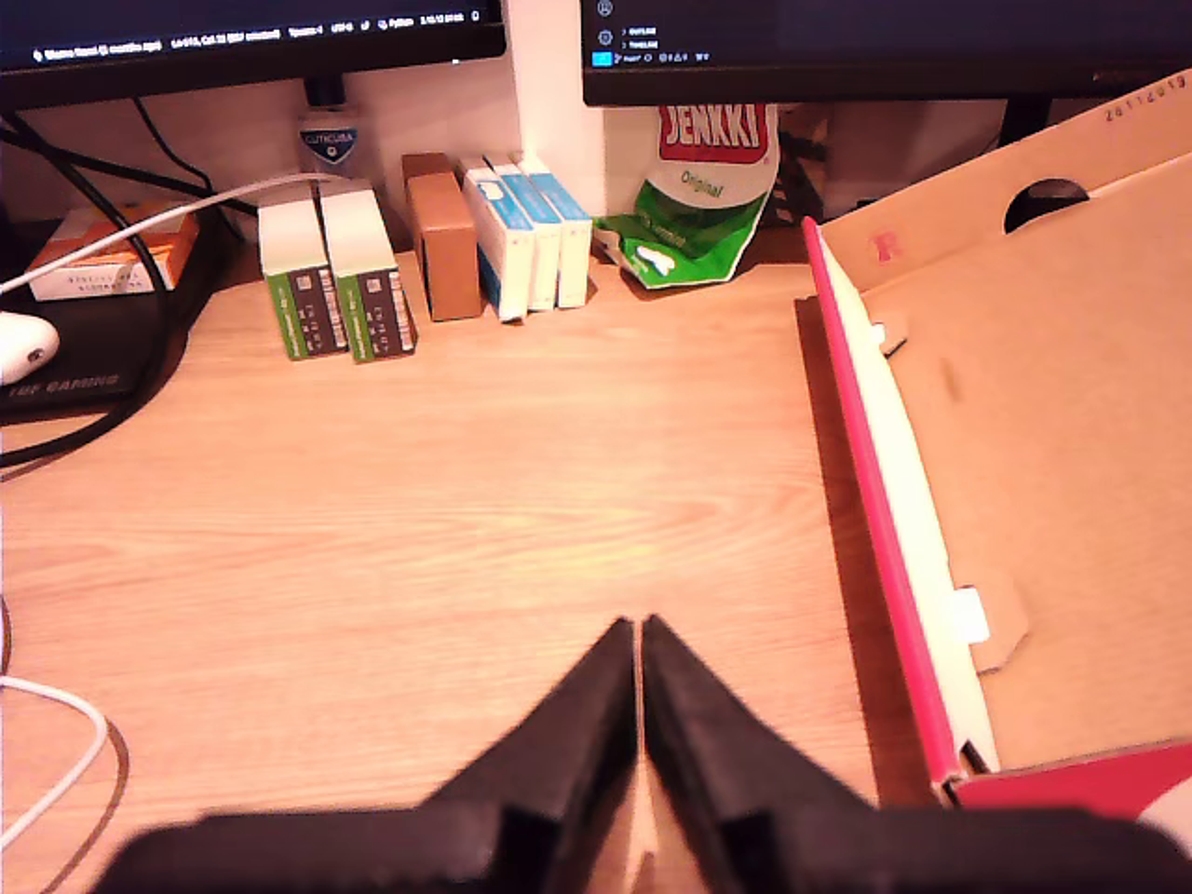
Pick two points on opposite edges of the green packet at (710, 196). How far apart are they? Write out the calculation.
Physical size ≈ 8.1 cm
Endpoints: (652, 169), (758, 219)
Size in the image = √((758 - 652)² + (219 - 169)²) = 117 px
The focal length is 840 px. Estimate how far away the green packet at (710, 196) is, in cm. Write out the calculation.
Distance from the camera = focal length · physical size / size in the image = 840 · 8.1 / 117 = 58.2 cm
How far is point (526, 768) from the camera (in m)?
0.087
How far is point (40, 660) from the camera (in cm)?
28.5
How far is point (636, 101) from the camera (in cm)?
46.4
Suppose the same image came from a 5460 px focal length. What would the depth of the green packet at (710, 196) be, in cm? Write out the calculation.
Distance from the camera = focal length · physical size / size in the image = 5460 · 8.1 / 117 = 378.0 cm
